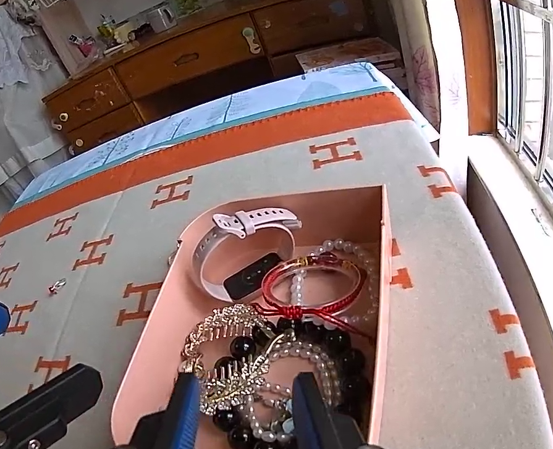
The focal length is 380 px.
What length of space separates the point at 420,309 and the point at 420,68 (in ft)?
2.10

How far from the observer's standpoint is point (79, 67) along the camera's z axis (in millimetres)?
1408

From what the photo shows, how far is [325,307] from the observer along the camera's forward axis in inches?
7.58

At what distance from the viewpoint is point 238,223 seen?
0.23 m

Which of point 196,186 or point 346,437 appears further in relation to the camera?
point 196,186

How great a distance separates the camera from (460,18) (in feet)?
2.37

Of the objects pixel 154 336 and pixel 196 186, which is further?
pixel 196 186

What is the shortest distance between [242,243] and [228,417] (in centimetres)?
12.6

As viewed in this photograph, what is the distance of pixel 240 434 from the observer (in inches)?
6.64

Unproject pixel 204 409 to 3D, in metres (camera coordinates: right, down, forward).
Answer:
(-0.038, 0.099, 0.183)

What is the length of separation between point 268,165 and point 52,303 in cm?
25.9

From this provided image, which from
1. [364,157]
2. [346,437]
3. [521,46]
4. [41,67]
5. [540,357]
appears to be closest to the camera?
[346,437]

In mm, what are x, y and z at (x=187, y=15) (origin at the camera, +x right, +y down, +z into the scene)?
(-353, -912, 1417)

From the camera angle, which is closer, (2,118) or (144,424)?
(144,424)

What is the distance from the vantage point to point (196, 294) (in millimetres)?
247

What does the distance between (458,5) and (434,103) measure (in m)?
0.28

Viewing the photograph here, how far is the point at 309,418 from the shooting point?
0.09 metres

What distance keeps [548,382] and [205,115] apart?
2.365 feet

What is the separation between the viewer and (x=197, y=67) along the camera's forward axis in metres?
1.15

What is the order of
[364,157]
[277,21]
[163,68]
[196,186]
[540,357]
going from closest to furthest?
[364,157] < [196,186] < [540,357] < [277,21] < [163,68]

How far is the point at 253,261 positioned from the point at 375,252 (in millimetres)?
86

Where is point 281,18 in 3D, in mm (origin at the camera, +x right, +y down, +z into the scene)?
(27, -632, 1034)

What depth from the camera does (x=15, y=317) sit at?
0.33 m
